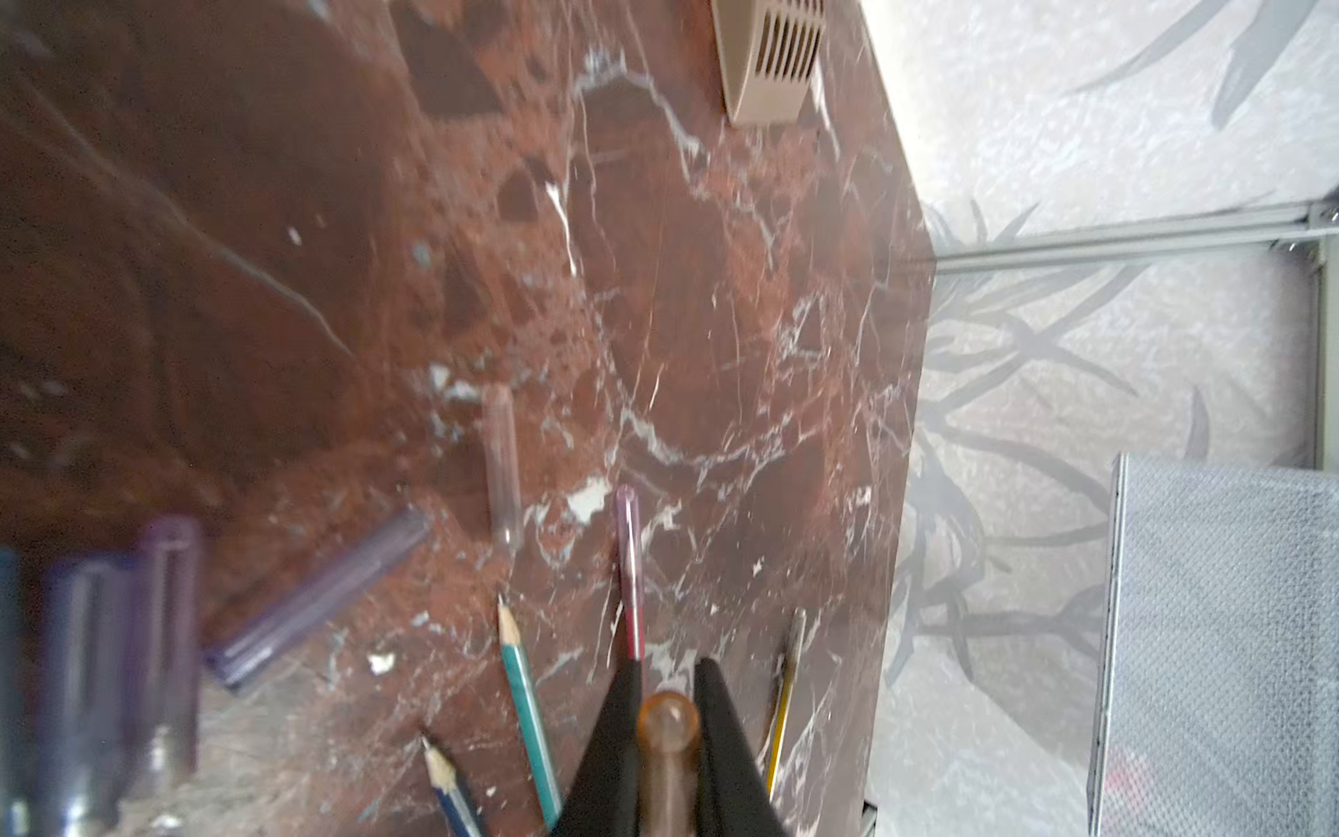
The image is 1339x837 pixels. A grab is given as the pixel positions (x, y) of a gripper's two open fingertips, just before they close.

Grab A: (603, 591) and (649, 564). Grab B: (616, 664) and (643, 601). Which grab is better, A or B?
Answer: A

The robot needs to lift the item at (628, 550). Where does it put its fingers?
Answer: [[578, 605], [667, 543]]

